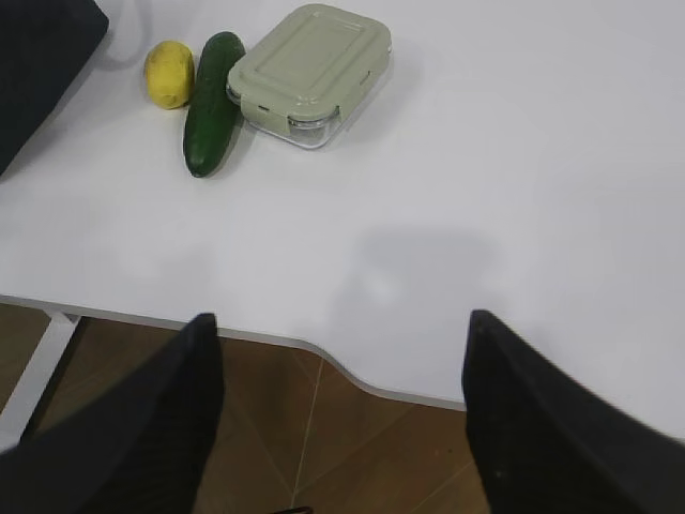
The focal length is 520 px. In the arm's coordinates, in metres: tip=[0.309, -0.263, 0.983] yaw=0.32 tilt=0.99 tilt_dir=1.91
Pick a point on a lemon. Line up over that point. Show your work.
Lemon: pixel (169, 69)
Going straight down, the gripper lands at: (344, 485)
Error right in the picture ≈ -0.151 m
Error up in the picture ≈ 0.341 m
Picture right, in the arm's axes = (cos(yaw), sin(yaw)) = (cos(0.32), sin(0.32)) = (0.949, 0.315)
Picture up, in the arm's axes = (-sin(yaw), cos(yaw)) = (-0.315, 0.949)
Move = error right × picture right + error up × picture up = -0.151 × (0.949, 0.315) + 0.341 × (-0.315, 0.949) = (-0.251, 0.276) m
Goal = tip + move = (0.309, -0.263) + (-0.251, 0.276) = (0.058, 0.013) m
Distance to move = √((-0.251)² + 0.276²) = 0.373 m
Lined up already (within 0.02 m)? 0.373 ≥ 0.02, so no
